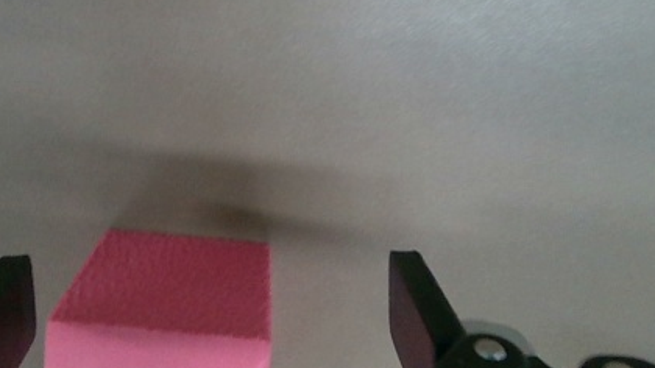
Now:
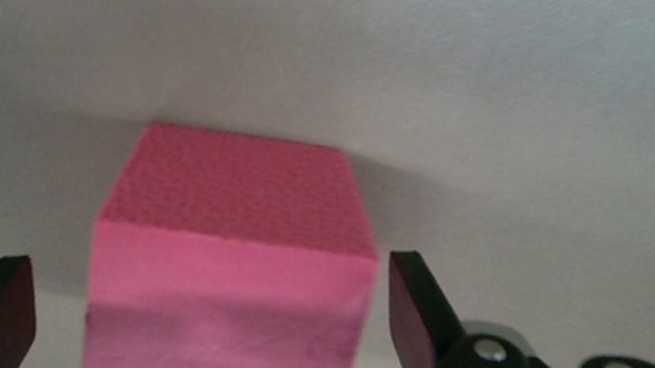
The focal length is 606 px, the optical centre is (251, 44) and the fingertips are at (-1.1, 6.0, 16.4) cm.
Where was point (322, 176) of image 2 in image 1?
[243, 271]
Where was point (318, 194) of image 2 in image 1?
[236, 286]
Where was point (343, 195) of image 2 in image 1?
[258, 286]
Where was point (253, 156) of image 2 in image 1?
[188, 256]
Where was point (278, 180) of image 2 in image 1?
[204, 276]
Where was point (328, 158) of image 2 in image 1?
[253, 253]
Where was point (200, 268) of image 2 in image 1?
[131, 355]
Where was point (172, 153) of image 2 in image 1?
[120, 258]
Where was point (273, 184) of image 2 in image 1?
[200, 280]
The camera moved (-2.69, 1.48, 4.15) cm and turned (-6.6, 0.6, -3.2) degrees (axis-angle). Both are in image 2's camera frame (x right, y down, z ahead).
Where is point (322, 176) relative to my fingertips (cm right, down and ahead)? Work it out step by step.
In image 1: (243, 271)
Lens distortion: small
With the camera's turn undone = (243, 271) rotated by (6.6, -0.6, 3.2) degrees = (227, 194)
Disparity in x = 227 − 322 = -95 px
Pixels from centre = 227 − 251 = -24 px
Depth = (focal length × move right − pixels from centre × move ahead) ÷ disparity = (606 × (-2.69) − (-24) × 4.15) ÷ (-95) = (-1630.14 − (-99.6)) ÷ (-95) = -1530.54 ÷ (-95) = 16.1 cm
Right of the camera = (x − centre x) × depth ÷ focal length = (322 − 251) × 16.1 ÷ 606 = 1.9 cm
Down from the camera = (y − centre y) × depth ÷ focal length = (176 − 44) × 16.1 ÷ 606 = 3.5 cm
From the fingertips = (right, down, depth) − fingertips = (1.9, 3.5, 16.1) − (-1.1, 6.0, 16.4) = (3.0, -2.5, -0.3) cm
Between the fingers? no
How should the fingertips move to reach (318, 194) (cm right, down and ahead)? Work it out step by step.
In image 1: (236, 286)
Lens distortion: small
With the camera's turn undone = (236, 286) rotated by (6.6, -0.6, 3.2) degrees = (219, 207)
Disparity in x = 219 − 318 = -99 px
Pixels from centre = 219 − 251 = -32 px
Depth = (focal length × move right − pixels from centre × move ahead) ÷ disparity = (606 × (-2.69) − (-32) × 4.15) ÷ (-99) = (-1630.14 − (-132.8)) ÷ (-99) = -1497.34 ÷ (-99) = 15.1 cm
Right of the camera = (x − centre x) × depth ÷ focal length = (318 − 251) × 15.1 ÷ 606 = 1.7 cm
Down from the camera = (y − centre y) × depth ÷ focal length = (194 − 44) × 15.1 ÷ 606 = 3.7 cm
From the fingertips = (right, down, depth) − fingertips = (1.7, 3.7, 15.1) − (-1.1, 6.0, 16.4) = (2.8, -2.3, -1.3) cm
Between the fingers? no
